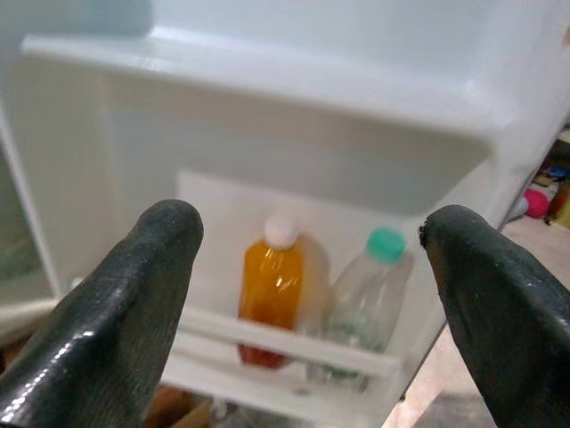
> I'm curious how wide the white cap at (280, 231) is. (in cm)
Roughly 2.9cm.
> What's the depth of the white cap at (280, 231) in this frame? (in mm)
That's 309mm.
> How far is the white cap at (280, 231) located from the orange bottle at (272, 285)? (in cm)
That's roughly 5.3cm.
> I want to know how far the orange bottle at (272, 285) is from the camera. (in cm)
I'd say 32.5cm.
